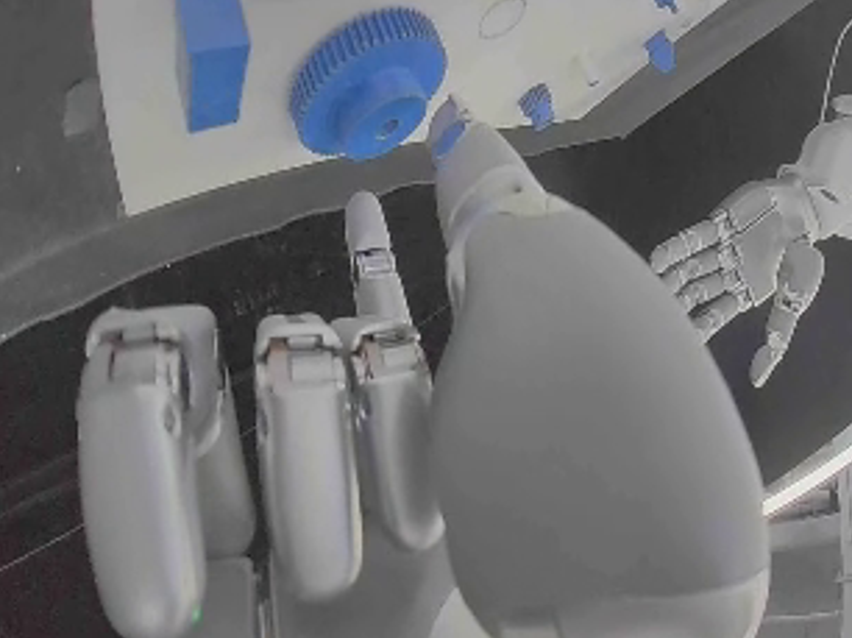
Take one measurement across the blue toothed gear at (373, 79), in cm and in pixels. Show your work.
Real size ≈ 5.7 cm
Endpoints: (307, 146), (429, 24)
Size in pixels = √((429 - 307)² + (146 - 24)²) = 173 px
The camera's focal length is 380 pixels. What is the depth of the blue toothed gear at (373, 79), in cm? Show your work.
Depth = focal length · real size / size in pixels = 380 · 5.7 / 173 = 12.5 cm
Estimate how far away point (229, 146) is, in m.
0.128
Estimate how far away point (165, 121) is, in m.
0.095
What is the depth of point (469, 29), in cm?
15.0
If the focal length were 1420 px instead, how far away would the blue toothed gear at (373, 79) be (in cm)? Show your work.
Depth = focal length · real size / size in pixels = 1420 · 5.7 / 173 = 46.8 cm
